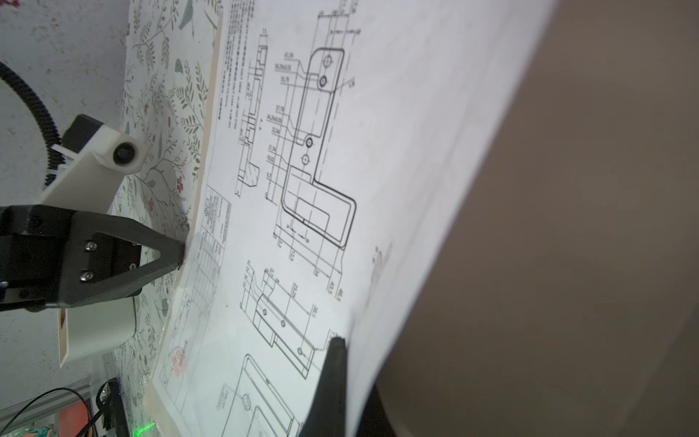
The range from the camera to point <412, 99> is 0.08 meters.
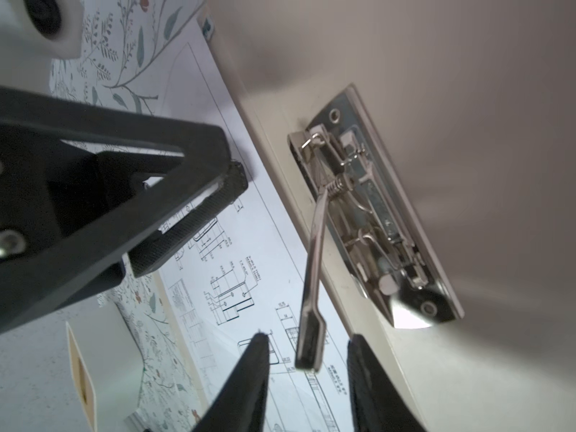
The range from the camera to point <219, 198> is 0.14 meters.
